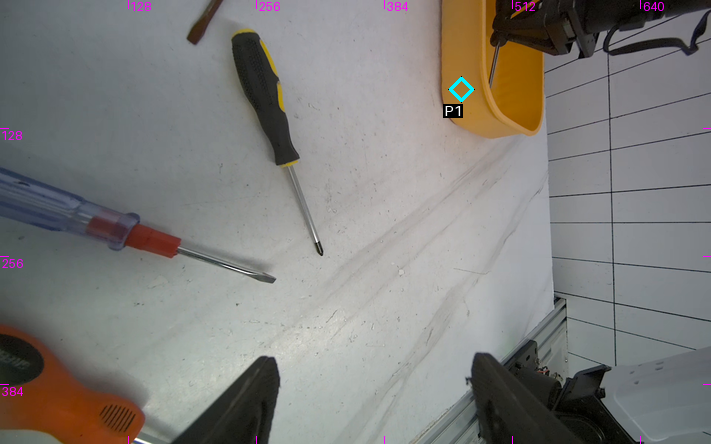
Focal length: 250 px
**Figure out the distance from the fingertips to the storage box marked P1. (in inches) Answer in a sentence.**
The straight-line distance between the gripper tips and the storage box marked P1 is 11 inches.

